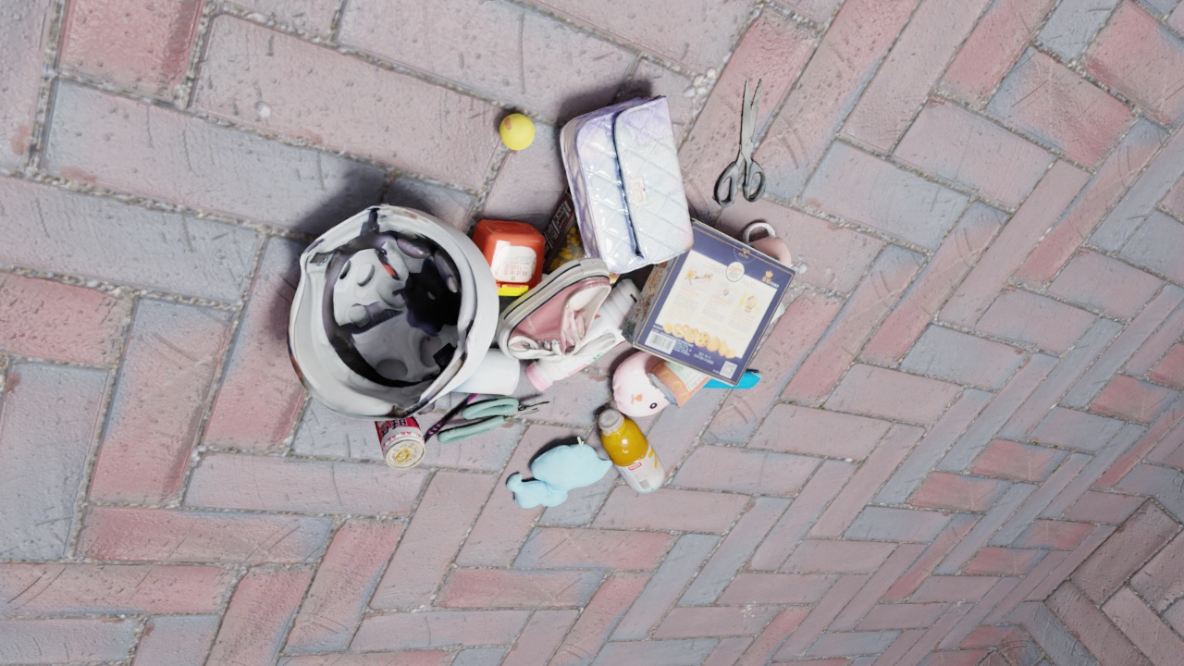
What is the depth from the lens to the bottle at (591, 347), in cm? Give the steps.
Edge pixels: (535, 389), (639, 293)
Physical span parallel to the image plane ≈ 19.6 cm
Apparent span = √((639 - 535)² + (389 - 293)²) = 142 px
Focal length ≈ 850 px
Depth = focal length × physical span / apparent span = 850 × 19.6 / 142 = 117.3 cm
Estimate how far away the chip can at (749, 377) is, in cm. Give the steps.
Edge pixels: (649, 376), (785, 310)
Physical span parallel to the image plane ≈ 22.1 cm
Apparent span = √((785 - 649)² + (376 - 310)²) = 151 px
Depth = focal length × physical span / apparent span = 850 × 22.1 / 151 = 124.4 cm
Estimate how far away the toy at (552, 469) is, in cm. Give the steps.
Edge pixels: (515, 502), (596, 451)
Physical span parallel to the image plane ≈ 15.3 cm
Apparent span = √((596 - 515)² + (502 - 451)²) = 96 px
Depth = focal length × physical span / apparent span = 850 × 15.3 / 96 = 135.5 cm
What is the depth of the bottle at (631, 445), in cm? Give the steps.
Edge pixels: (601, 411), (655, 490)
Physical span parallel to the image plane ≈ 15.4 cm
Apparent span = √((655 - 601)² + (490 - 411)²) = 96 px
Depth = focal length × physical span / apparent span = 850 × 15.4 / 96 = 136.4 cm
